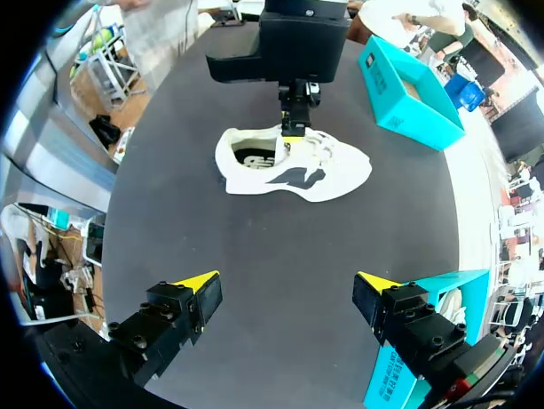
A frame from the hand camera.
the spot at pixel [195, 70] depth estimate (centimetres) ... 42.9
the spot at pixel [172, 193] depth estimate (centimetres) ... 33.4
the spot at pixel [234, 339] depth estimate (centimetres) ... 27.4
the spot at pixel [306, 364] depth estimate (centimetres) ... 26.6
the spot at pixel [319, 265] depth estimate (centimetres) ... 32.1
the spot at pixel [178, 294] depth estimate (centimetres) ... 7.0
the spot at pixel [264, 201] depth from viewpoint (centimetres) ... 34.4
